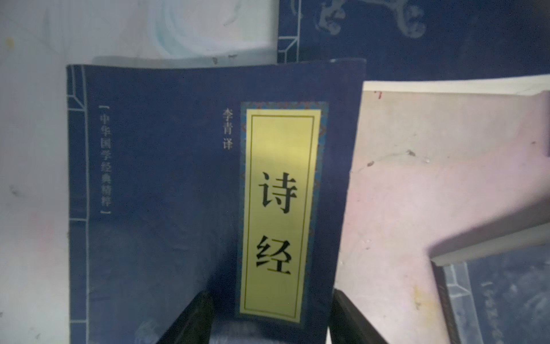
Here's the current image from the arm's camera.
1. What's the distance from my viewpoint to point 58,67? Answer in a sentence.
It's 100 millimetres away.
2. From where this photo was taken, how far away is point 442,283? Tell me briefly.
Looks like 101 millimetres.
3. What's the z-distance of point 278,92 from the camera? Tell me briefly.
Somewhere near 78 millimetres.
4. Could you estimate how far point 98,64 is from the camera? Answer in a sentence.
That's 100 millimetres.
